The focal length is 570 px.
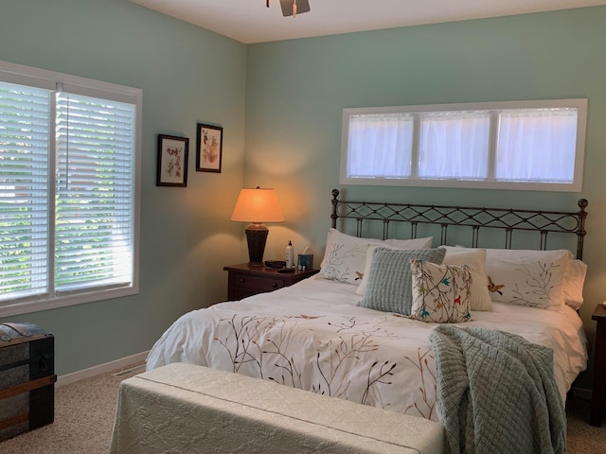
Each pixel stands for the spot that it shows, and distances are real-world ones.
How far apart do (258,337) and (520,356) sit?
120 cm

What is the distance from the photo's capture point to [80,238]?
12.9 ft

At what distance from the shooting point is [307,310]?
3.26 m

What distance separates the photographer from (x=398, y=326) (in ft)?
9.63

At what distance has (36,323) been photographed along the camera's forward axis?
3.68 metres

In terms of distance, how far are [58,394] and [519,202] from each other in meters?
3.41

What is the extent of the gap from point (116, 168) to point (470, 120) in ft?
8.66

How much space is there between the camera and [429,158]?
4484mm

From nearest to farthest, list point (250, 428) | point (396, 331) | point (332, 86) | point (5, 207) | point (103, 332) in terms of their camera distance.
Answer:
point (250, 428), point (396, 331), point (5, 207), point (103, 332), point (332, 86)

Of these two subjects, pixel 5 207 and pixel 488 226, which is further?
pixel 488 226

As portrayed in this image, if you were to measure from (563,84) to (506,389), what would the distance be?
2.58 metres

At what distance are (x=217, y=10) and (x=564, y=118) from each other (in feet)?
8.63

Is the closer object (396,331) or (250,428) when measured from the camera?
(250,428)

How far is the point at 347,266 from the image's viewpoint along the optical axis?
4270 millimetres

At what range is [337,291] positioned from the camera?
3926 mm

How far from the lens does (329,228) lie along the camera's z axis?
4.95m

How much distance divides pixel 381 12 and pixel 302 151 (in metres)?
1.38

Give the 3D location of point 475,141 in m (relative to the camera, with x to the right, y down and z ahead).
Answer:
(1.30, -0.64, 4.30)

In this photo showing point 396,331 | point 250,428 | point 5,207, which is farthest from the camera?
point 5,207

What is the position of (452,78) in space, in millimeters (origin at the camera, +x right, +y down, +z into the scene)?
(1133, -1126, 4355)

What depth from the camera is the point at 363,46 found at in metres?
4.72

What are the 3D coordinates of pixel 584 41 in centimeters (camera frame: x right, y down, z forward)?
(191, -126, 389)

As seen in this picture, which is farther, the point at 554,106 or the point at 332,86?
the point at 332,86
